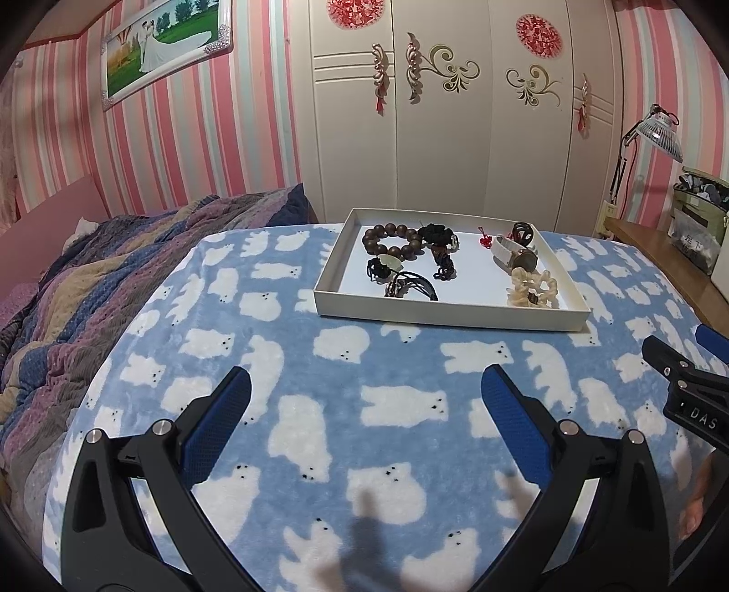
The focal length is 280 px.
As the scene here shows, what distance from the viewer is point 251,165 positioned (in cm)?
164.3

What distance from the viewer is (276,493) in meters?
0.164

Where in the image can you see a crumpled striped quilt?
[91, 273]

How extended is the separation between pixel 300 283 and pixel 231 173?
173.9 centimetres

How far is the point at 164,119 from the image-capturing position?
1.367 m

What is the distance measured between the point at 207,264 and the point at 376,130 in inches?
34.61

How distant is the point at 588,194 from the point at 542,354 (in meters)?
1.328

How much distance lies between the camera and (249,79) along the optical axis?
1.273 meters

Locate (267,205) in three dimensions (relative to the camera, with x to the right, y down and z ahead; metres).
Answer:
(-0.471, -0.415, 1.274)

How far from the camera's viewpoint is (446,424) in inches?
8.31

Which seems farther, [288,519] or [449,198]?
[449,198]

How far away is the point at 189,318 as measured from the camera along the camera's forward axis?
1.041 ft

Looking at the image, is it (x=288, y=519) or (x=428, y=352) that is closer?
(x=288, y=519)

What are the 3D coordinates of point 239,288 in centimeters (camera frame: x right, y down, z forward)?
(-17.2, -0.2, 36.3)

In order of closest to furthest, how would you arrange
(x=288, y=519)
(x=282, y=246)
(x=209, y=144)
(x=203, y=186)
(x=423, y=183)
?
1. (x=288, y=519)
2. (x=282, y=246)
3. (x=423, y=183)
4. (x=209, y=144)
5. (x=203, y=186)

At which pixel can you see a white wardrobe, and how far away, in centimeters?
[438, 137], 98.8 centimeters

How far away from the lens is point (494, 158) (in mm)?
1018

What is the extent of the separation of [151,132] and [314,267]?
2178 mm

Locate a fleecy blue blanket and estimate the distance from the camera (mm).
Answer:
[319, 364], 266 mm

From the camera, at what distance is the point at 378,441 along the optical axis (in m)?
0.203
